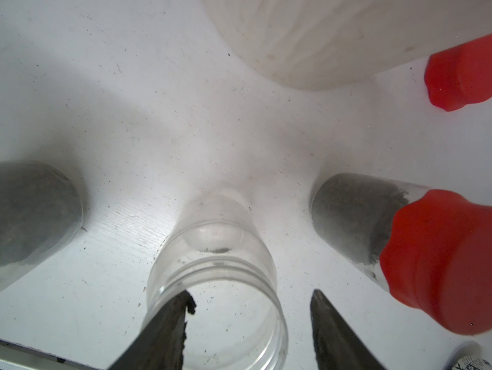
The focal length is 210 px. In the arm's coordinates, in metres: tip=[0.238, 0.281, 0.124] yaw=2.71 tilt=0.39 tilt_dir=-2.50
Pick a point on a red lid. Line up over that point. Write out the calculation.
Red lid: pixel (458, 255)
Where the gripper would land: (227, 222)
Offset right in the picture: about 0.095 m
Offset up in the picture: about 0.020 m, after correcting for the viewing angle (in raw pixels, the point is below the landing spot)
Picture right, in the arm's axes = (cos(yaw), sin(yaw)) = (cos(2.71), sin(2.71)) = (-0.908, 0.418)
Picture up, in the arm's axes = (-sin(yaw), cos(yaw)) = (-0.418, -0.908)
Move = offset right * picture right + offset up * picture up = 0.095 * (-0.908, 0.418) + 0.020 * (-0.418, -0.908) = (-0.095, 0.022) m
Target = tip + move = (0.238, 0.281) + (-0.095, 0.022) = (0.143, 0.303) m
Distance to move = sqrt((-0.095)^2 + 0.022^2) = 0.098 m
Lined up to begin with (within 0.02 m)? 0.098 >= 0.02, so no
